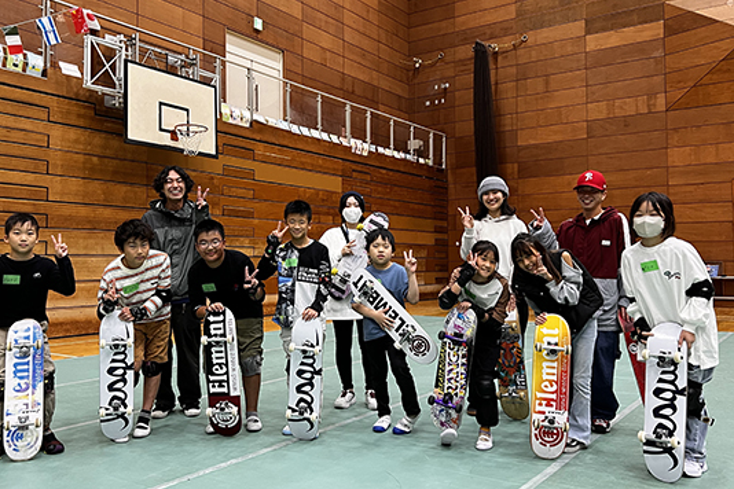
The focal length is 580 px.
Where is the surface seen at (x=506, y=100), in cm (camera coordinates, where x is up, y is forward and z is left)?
(363, 1465, -352)

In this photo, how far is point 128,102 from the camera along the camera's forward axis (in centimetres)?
787

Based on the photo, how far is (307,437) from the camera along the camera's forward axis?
3.29 metres

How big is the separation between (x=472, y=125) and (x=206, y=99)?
27.0 feet

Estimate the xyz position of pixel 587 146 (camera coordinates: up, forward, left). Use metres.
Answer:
(2.29, 13.52, -5.13)

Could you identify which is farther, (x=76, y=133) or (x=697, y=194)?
(x=697, y=194)

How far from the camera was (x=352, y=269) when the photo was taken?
13.5ft

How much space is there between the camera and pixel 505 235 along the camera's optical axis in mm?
3786

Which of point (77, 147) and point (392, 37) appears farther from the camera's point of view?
point (392, 37)

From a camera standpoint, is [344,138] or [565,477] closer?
[565,477]

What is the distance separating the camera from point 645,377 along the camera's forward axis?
3.00 meters

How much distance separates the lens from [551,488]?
2538 millimetres

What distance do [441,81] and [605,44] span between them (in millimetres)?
4204

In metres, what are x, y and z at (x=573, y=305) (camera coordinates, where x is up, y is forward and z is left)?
(-0.34, 3.19, -1.14)

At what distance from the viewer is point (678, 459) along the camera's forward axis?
2.61 meters

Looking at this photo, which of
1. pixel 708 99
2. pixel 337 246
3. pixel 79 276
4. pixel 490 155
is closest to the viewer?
pixel 337 246

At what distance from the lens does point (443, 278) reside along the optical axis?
617 inches

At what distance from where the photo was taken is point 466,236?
3.80 metres

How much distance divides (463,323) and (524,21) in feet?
43.2

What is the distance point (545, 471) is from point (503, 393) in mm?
1024

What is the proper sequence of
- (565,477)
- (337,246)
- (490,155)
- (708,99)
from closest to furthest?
(565,477) → (337,246) → (708,99) → (490,155)

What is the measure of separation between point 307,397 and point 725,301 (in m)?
11.5

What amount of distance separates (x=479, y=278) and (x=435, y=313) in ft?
25.0
